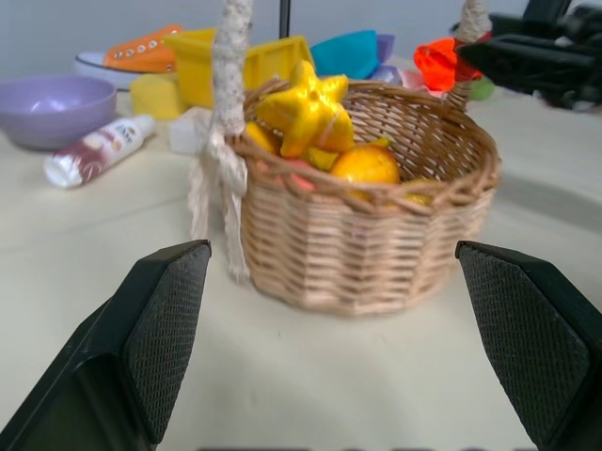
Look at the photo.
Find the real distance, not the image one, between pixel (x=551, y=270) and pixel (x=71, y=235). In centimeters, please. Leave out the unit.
32.4
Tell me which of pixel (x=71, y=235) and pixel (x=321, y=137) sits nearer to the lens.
pixel (x=321, y=137)
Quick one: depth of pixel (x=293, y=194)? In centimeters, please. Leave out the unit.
20.2
